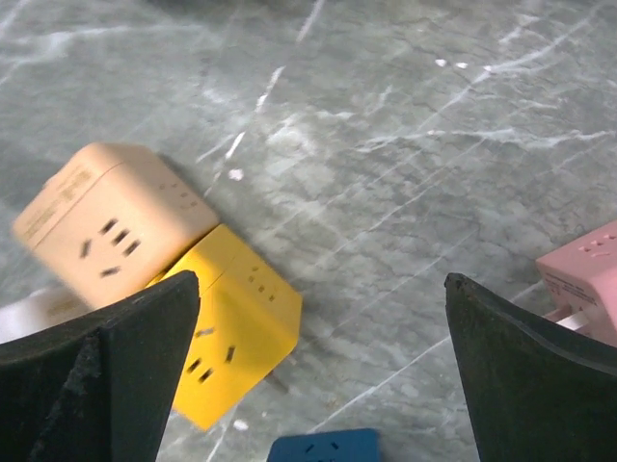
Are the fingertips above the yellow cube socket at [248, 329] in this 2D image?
Yes
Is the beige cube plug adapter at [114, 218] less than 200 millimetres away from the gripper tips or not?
Yes
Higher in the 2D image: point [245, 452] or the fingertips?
The fingertips
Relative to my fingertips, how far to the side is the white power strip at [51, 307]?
126 millimetres to the left
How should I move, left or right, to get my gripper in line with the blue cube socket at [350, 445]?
Right
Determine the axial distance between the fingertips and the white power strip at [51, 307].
~14 millimetres
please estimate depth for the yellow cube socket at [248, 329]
~170 millimetres
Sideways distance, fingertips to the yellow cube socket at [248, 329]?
30 millimetres to the left
